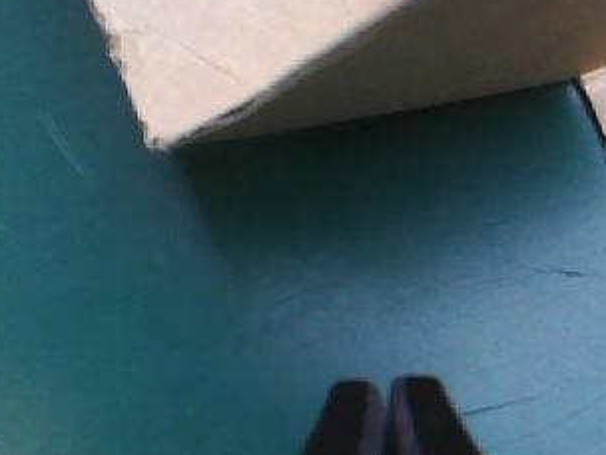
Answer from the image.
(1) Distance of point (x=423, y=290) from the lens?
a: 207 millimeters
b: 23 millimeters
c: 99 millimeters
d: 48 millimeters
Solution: a
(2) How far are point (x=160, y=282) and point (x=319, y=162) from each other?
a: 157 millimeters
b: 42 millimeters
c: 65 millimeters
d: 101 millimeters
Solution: b
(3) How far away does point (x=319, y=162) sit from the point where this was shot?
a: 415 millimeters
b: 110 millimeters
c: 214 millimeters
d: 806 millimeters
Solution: c
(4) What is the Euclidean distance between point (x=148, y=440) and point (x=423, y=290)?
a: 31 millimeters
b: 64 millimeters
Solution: b
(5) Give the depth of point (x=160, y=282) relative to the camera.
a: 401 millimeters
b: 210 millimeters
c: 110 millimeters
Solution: b
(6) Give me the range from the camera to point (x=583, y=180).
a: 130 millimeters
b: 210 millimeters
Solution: b
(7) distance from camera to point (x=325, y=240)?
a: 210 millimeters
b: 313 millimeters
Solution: a
